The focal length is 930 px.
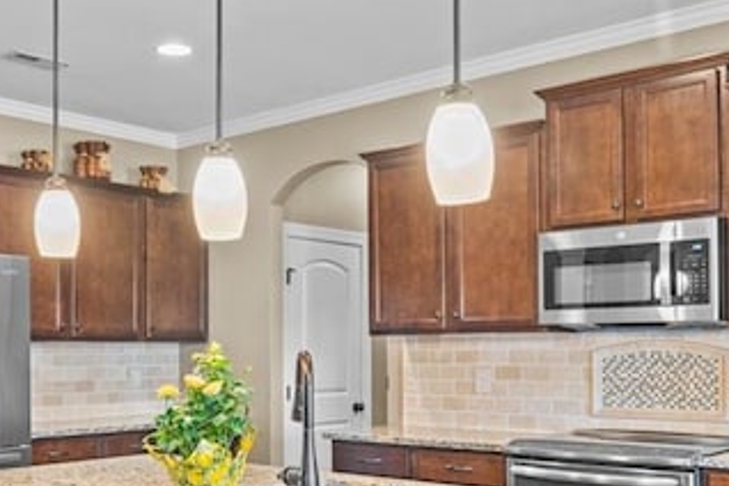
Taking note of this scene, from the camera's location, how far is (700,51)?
13.6 ft

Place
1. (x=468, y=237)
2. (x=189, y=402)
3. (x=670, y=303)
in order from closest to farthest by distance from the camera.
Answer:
1. (x=189, y=402)
2. (x=670, y=303)
3. (x=468, y=237)

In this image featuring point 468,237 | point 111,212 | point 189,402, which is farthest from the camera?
point 111,212

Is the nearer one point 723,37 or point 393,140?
point 723,37

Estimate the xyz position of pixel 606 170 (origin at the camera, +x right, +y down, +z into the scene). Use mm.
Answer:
(1007, -294, 4067)

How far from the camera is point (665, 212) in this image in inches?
153

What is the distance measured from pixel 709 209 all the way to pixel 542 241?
0.71 meters

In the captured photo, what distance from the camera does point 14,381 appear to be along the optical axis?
4327 mm

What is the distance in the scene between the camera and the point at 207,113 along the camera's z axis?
560 centimetres

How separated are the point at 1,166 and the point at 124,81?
813mm

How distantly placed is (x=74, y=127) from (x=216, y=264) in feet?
3.96

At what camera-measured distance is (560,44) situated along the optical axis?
4.46 metres

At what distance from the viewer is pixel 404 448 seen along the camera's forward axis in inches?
170

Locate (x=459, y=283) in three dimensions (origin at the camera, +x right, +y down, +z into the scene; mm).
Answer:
(450, 198, 4530)

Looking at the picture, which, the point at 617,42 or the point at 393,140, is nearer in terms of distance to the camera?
the point at 617,42

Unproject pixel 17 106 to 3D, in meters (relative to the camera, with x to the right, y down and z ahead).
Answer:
(-2.00, -0.78, 5.32)

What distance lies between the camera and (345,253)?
6437mm

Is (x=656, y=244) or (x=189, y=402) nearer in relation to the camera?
(x=189, y=402)

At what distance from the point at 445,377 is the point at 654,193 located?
4.98 feet

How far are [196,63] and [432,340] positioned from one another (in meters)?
1.86

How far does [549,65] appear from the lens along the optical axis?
456cm

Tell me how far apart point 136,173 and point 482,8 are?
111 inches

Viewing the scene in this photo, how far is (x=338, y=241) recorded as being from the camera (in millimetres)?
6370
